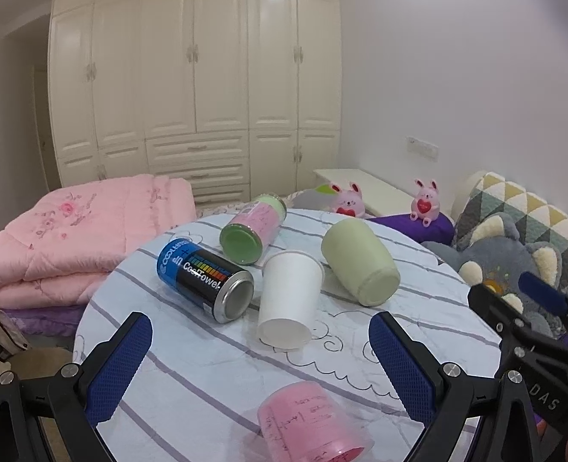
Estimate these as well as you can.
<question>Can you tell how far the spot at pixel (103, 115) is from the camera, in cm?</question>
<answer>144.3 cm</answer>
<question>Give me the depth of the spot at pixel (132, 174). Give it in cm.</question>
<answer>171.9 cm</answer>
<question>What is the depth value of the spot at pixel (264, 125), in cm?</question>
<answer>189.4 cm</answer>
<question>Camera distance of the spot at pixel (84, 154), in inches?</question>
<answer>59.2 in</answer>
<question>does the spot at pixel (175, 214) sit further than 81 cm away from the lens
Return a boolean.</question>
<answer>True</answer>
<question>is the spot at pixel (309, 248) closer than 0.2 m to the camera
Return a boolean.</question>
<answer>False</answer>
